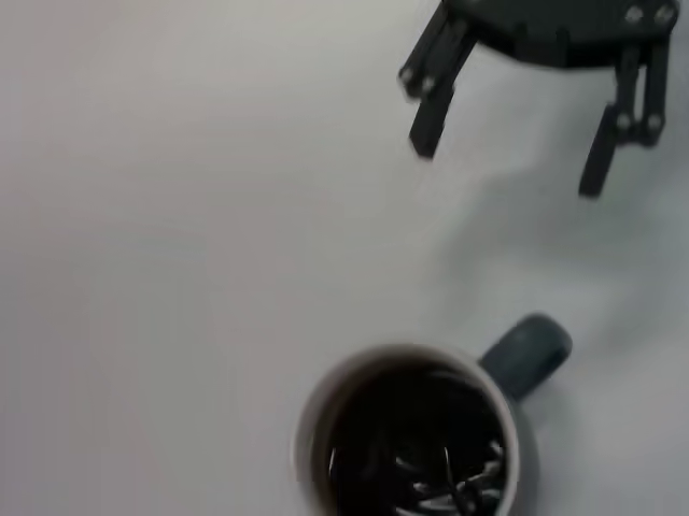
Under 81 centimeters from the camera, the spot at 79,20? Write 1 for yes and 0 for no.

1

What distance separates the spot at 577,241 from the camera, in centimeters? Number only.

31.9

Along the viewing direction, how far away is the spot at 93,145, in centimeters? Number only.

42.5

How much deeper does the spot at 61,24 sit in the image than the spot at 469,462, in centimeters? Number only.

20.1

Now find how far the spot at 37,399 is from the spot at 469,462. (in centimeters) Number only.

24.3

